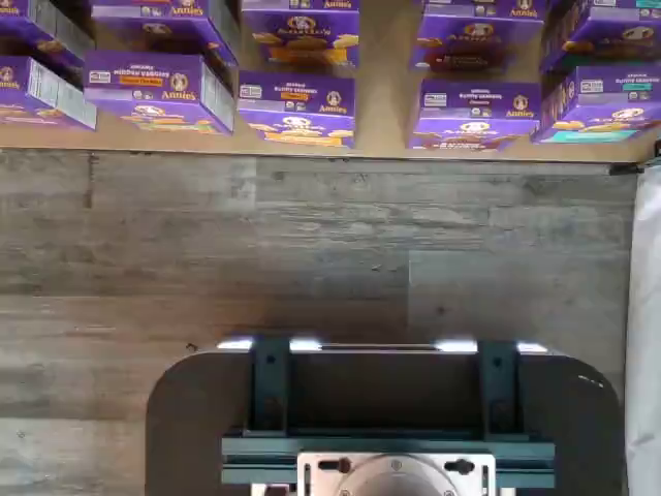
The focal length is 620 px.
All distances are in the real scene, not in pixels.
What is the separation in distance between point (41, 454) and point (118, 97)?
0.625 metres

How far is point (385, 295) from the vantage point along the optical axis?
100.4 cm

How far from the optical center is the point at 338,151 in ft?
3.053

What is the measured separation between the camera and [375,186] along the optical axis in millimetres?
1003

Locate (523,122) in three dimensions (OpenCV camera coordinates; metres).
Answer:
(0.215, -0.160, 0.731)

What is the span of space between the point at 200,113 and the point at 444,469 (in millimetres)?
508

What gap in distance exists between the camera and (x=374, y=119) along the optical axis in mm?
930

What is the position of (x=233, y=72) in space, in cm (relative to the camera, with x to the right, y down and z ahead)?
(-15.8, -28.0, 94.0)

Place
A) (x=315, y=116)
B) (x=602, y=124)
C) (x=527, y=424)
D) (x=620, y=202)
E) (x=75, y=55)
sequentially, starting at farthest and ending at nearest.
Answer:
(x=620, y=202) → (x=75, y=55) → (x=602, y=124) → (x=315, y=116) → (x=527, y=424)

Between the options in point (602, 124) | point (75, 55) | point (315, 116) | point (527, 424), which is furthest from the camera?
point (75, 55)

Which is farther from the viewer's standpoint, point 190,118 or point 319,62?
point 319,62

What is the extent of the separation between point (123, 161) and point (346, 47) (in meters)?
0.420

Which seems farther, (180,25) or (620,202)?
(620,202)

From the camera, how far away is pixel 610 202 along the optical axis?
39.03 inches

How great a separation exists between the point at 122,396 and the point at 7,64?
532 millimetres

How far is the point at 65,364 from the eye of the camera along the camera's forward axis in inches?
40.29

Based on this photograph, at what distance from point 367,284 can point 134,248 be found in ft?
1.258

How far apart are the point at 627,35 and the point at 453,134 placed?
0.238 metres

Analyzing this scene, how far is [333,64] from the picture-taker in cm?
91.5

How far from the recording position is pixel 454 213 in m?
0.999

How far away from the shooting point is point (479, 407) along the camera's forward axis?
65.5 centimetres

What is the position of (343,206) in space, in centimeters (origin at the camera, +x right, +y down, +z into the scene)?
(0.7, -8.6, 100.5)

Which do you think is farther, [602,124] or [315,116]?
[602,124]
